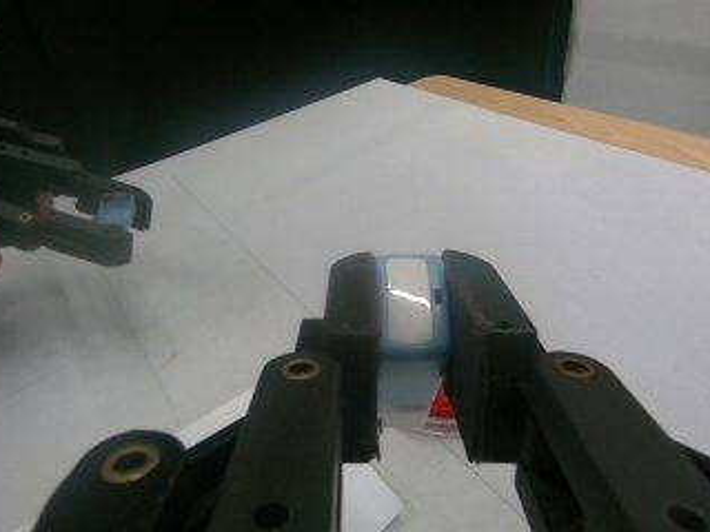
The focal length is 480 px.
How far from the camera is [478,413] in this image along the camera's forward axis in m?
0.076

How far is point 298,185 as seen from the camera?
16.68 inches

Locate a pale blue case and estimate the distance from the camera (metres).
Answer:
(407,304), 0.090 metres

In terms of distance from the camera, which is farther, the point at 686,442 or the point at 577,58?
the point at 577,58

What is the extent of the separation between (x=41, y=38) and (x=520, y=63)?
1.136m

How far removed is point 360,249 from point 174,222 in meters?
0.169

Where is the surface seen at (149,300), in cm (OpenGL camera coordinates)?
(-13.8, -2.3, -32.7)

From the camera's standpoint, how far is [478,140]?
0.441m

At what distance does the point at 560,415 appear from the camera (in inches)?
2.39

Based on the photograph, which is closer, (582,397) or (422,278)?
(582,397)

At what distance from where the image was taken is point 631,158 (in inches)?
14.96

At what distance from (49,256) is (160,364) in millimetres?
182

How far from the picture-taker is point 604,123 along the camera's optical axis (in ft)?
1.563

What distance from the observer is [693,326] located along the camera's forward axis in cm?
24.3

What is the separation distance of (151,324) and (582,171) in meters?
0.334

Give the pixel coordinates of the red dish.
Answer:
(440, 404)

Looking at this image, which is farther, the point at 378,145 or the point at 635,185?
the point at 378,145

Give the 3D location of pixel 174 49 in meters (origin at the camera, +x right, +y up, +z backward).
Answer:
(-0.269, 0.323, -0.721)

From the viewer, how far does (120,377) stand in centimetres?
27.4
